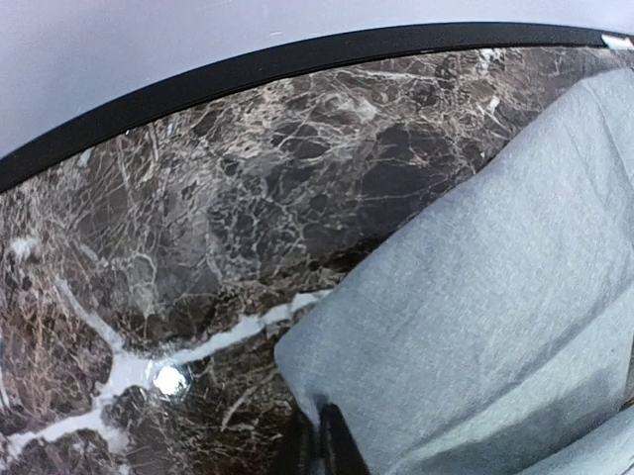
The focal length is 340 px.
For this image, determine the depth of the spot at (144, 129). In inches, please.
4.5
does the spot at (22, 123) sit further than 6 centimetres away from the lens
yes
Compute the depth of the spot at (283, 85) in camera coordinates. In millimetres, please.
121
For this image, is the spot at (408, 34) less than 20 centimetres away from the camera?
yes
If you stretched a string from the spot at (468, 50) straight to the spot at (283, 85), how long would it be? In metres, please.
0.093
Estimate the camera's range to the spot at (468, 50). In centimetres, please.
13.4
